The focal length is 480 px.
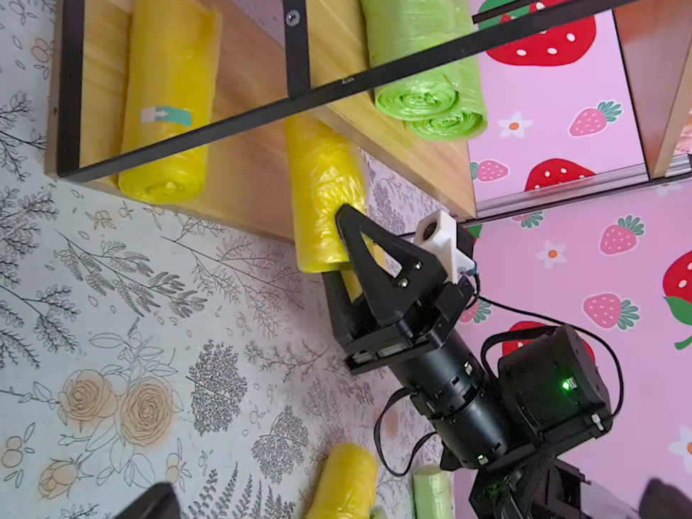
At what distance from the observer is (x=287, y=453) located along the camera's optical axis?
0.426m

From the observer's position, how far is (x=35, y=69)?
29.8 centimetres

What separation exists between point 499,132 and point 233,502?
2.282ft

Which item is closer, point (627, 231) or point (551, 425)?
point (551, 425)

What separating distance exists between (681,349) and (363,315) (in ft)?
2.135

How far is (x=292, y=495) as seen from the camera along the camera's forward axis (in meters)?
0.425

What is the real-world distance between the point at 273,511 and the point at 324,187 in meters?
0.249

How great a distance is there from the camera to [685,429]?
26.06 inches

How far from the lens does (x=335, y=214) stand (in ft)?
1.041

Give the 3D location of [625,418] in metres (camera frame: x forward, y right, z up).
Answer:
(0.712, 0.446, -0.239)

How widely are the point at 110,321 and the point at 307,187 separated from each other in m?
0.138

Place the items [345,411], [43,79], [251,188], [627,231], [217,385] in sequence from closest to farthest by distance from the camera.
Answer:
[43,79], [217,385], [251,188], [345,411], [627,231]

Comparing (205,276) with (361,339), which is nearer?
(361,339)

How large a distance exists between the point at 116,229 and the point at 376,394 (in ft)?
1.144

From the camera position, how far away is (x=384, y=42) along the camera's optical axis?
0.257 metres

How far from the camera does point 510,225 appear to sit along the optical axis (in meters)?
0.963

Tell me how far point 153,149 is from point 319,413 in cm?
29.5

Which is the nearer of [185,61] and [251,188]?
[185,61]

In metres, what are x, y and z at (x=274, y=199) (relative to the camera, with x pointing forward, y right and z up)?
(0.451, -0.063, 0.053)

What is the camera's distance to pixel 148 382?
326 millimetres

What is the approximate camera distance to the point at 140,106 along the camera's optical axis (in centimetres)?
30.6

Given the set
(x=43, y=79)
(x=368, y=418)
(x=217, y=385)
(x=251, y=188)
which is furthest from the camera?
(x=368, y=418)

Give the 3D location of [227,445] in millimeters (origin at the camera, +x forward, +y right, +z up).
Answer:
(372, -82, -126)
